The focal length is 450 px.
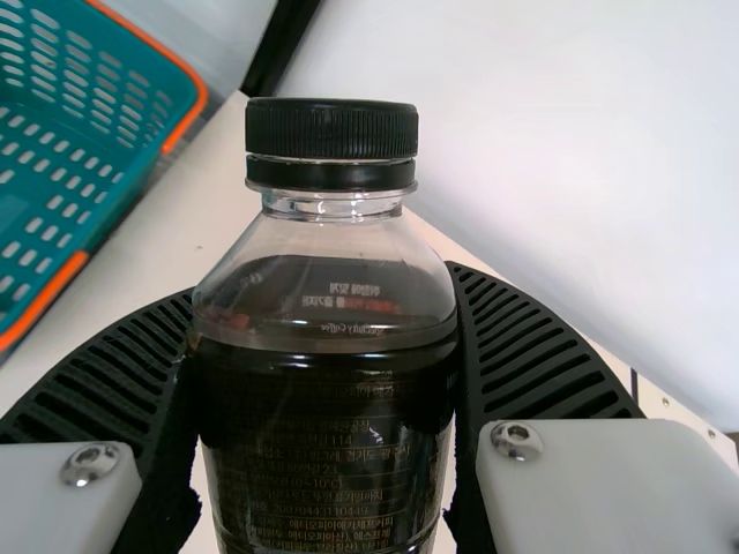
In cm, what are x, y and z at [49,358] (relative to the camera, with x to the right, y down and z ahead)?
(-26.3, 7.3, 36.6)

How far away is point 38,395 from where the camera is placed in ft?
0.261

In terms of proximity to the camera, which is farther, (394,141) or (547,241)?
(547,241)

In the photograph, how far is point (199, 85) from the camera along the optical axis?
1.495 feet

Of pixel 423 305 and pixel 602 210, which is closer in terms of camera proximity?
pixel 423 305

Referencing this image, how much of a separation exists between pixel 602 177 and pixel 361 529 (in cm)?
59.6

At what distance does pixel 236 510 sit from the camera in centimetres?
9.5

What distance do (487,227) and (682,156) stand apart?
0.870ft

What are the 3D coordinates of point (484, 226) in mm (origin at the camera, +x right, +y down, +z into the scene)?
(178, -67, 702)

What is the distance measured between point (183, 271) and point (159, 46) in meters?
0.229

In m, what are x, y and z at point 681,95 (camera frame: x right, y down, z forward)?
(0.329, -0.184, 0.470)

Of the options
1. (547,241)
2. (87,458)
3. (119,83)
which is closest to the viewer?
(87,458)

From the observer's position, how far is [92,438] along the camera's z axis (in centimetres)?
7.4

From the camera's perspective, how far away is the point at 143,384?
87mm

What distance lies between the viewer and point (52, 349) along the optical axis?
369mm

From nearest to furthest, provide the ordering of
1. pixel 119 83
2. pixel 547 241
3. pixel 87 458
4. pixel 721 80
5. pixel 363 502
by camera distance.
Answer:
pixel 87 458
pixel 363 502
pixel 721 80
pixel 119 83
pixel 547 241

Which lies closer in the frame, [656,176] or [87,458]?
[87,458]

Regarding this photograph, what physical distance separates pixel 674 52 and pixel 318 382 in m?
0.530

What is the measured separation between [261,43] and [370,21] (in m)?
0.130

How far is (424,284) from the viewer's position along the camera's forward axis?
9.6 centimetres

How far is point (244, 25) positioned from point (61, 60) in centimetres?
21.0

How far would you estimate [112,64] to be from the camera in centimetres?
48.7

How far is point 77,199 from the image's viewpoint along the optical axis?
51.6cm
